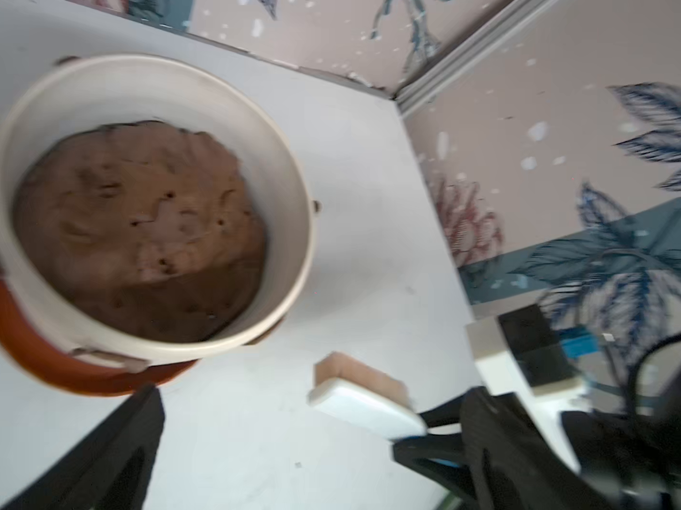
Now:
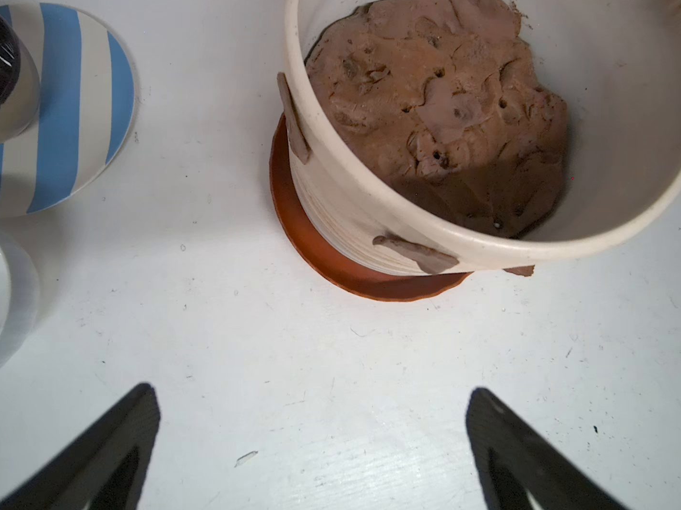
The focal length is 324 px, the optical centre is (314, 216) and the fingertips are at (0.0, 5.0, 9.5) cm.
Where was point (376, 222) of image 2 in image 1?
[73, 337]
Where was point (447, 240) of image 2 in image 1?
[131, 349]
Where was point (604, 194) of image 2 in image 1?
[270, 296]
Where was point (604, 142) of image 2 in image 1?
[279, 256]
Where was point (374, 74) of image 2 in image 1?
[108, 189]
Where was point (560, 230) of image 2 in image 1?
[243, 322]
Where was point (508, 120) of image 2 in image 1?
[224, 234]
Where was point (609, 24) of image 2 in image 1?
[284, 184]
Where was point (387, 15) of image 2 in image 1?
[127, 140]
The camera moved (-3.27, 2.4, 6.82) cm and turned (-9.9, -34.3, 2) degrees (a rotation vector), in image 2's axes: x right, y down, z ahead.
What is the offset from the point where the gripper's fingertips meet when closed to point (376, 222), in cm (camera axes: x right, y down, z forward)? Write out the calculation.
Same point in image 1: (73, 337)
Lens distortion: small
Corrected for the turn = (73, 337) rotated by (9.9, 34.3, -2) degrees = (307, 262)
Parallax in x = 307 - 376 = -69 px
Pixels from centre = 307 - 314 = -7 px
Depth = (focal length * move right - pixels from centre * move ahead) / parallax = (324 * (-3.27) - (-7) * 6.82) / (-69) = (-1059.48 - (-47.74)) / (-69) = -1011.74 / (-69) = 14.7 cm
Right of the camera = (x - centre x) * depth / focal length = (376 - 314) * 14.7 / 324 = 2.8 cm
Down from the camera = (y - centre y) * depth / focal length = (222 - 216) * 14.7 / 324 = 0.3 cm
From the fingertips = (right, down, depth) - fingertips = (2.8, 0.3, 14.7) - (0.0, 5.0, 9.5) = (2.8, -4.7, 5.2) cm
Between the fingers? no
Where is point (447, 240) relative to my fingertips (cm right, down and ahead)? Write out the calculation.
Same point in image 1: (131, 349)
Lens distortion: small
Corrected for the turn = (131, 349) rotated by (9.9, 34.3, -2) degrees = (348, 276)
Parallax in x = 348 - 447 = -99 px
Pixels from centre = 348 - 314 = 34 px
Depth = (focal length * move right - pixels from centre * move ahead) / parallax = (324 * (-3.27) - 34 * 6.82) / (-99) = (-1059.48 - 231.88) / (-99) = -1291.36 / (-99) = 13.0 cm
Right of the camera = (x - centre x) * depth / focal length = (447 - 314) * 13.0 / 324 = 5.3 cm
Down from the camera = (y - centre y) * depth / focal length = (240 - 216) * 13.0 / 324 = 1.0 cm
From the fingertips = (right, down, depth) - fingertips = (5.3, 1.0, 13.0) - (0.0, 5.0, 9.5) = (5.3, -4.0, 3.5) cm
Between the fingers? no
